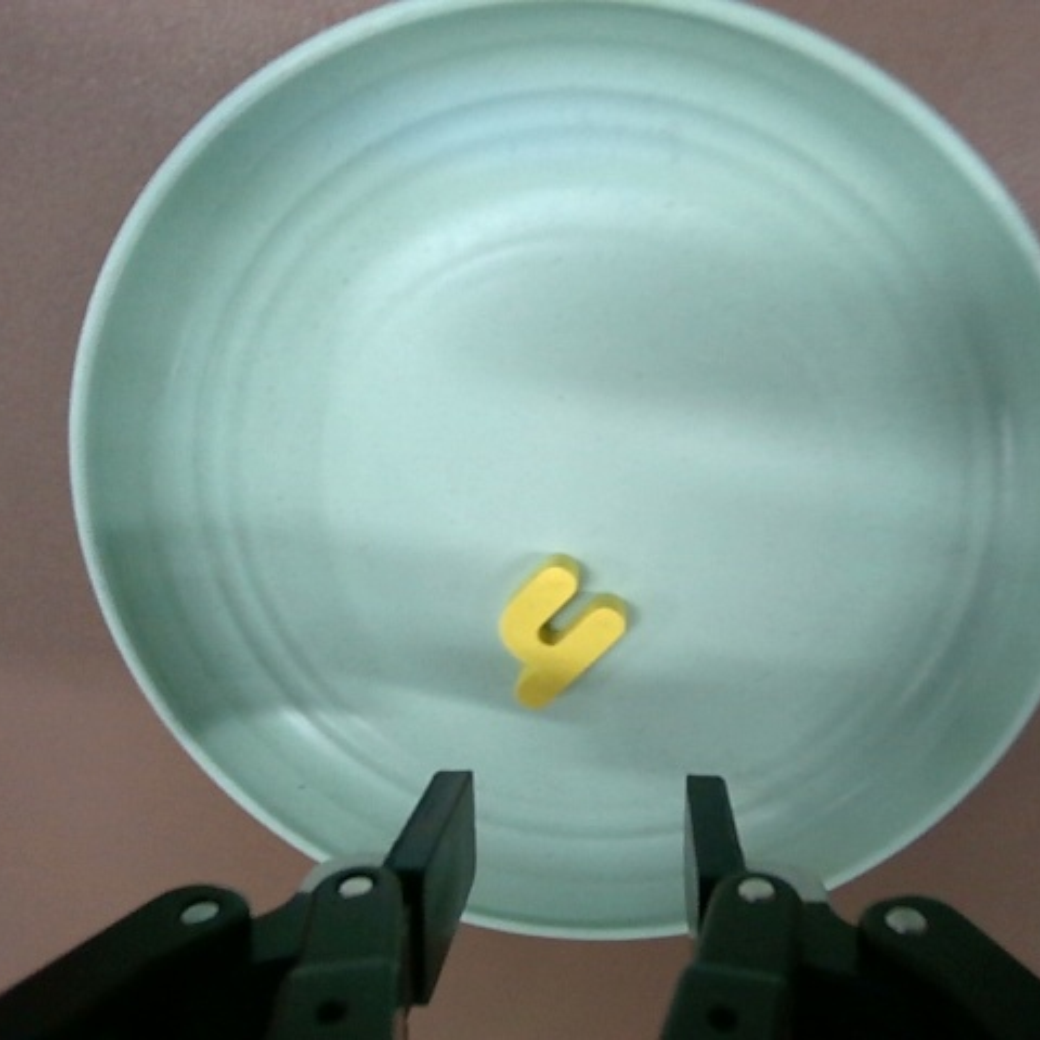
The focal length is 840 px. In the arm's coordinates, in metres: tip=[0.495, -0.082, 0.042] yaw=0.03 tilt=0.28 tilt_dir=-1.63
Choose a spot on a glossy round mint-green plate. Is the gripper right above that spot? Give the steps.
Glossy round mint-green plate: at (635, 287)
Where the gripper would land: (592, 715)
Offset right in the picture: about 0.013 m
Offset up in the picture: about 0.102 m
Picture right, in the arm's axes = (cos(yaw), sin(yaw)) = (cos(0.03), sin(0.03)) = (1.000, 0.030)
Picture up, in the arm's axes = (-sin(yaw), cos(yaw)) = (-0.030, 1.000)
Move = offset right * picture right + offset up * picture up = 0.013 * (1.000, 0.030) + 0.102 * (-0.030, 1.000) = (0.010, 0.102) m
Target = tip + move = (0.495, -0.082) + (0.010, 0.102) = (0.505, 0.020) m
Distance to move = sqrt(0.010^2 + 0.102^2) = 0.102 m
Lined up (within 0.02 m)? 0.102 >= 0.02, so no
